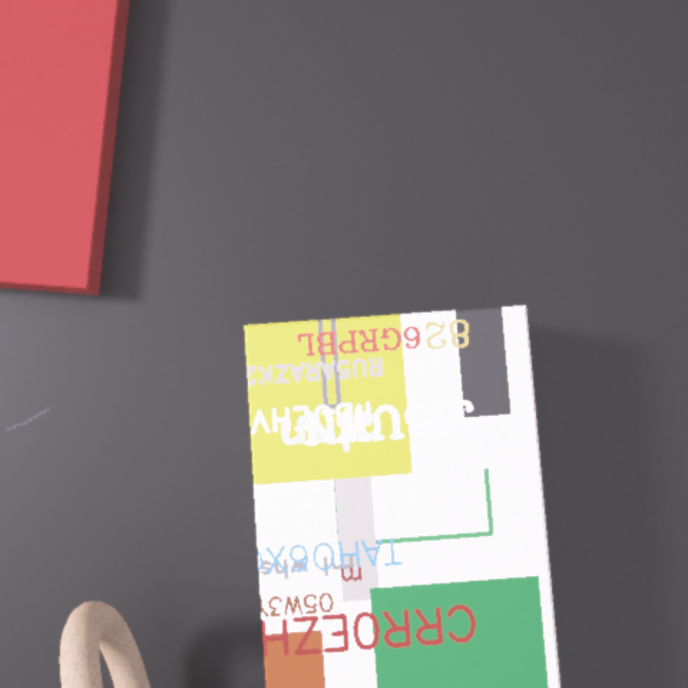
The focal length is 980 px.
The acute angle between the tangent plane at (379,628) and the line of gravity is 90 degrees.
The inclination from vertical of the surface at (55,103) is 90 degrees.
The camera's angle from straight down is 6 degrees.
